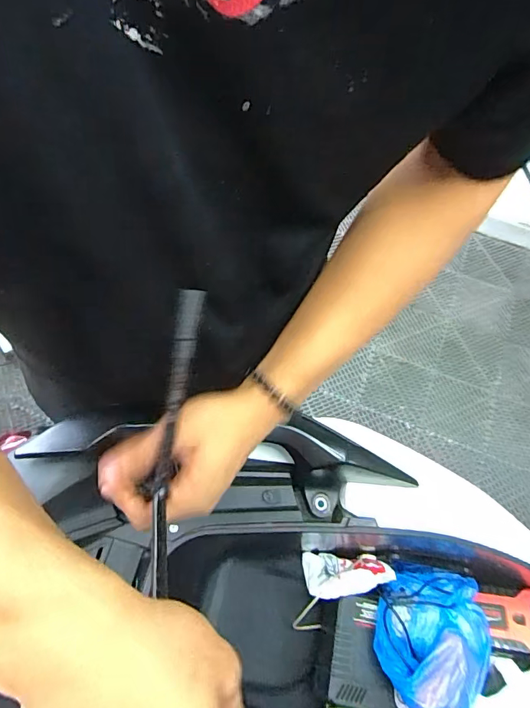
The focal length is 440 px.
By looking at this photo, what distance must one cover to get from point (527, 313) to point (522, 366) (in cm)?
20.1

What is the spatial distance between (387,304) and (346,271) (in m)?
0.040

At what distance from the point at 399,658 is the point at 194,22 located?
0.630 metres

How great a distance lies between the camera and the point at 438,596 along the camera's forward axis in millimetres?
599

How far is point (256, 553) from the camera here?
0.583 meters

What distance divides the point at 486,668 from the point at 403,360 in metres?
0.942

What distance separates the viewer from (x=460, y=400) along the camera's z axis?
134.8cm

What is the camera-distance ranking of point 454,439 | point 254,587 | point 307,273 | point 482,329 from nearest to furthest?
point 307,273
point 254,587
point 454,439
point 482,329

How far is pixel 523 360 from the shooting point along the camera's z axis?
1404 mm

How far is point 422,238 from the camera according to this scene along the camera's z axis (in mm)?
309

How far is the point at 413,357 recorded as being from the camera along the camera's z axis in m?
1.403

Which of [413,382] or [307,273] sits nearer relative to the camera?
[307,273]

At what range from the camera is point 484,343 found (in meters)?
1.420

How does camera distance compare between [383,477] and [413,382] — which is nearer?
[383,477]

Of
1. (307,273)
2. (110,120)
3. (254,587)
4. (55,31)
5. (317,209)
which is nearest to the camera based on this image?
(55,31)

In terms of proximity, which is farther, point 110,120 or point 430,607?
point 430,607

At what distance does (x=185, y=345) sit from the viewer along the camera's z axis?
0.306 m

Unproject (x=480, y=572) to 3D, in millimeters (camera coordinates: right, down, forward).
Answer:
(304, 308, 624)

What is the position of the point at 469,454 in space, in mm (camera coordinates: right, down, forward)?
(594, 291, 1283)

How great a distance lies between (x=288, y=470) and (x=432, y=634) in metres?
0.306

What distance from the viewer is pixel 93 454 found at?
0.417 metres

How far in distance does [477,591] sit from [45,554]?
61.3 centimetres

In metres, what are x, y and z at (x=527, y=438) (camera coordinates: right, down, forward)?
(0.781, 0.252, 1.311)
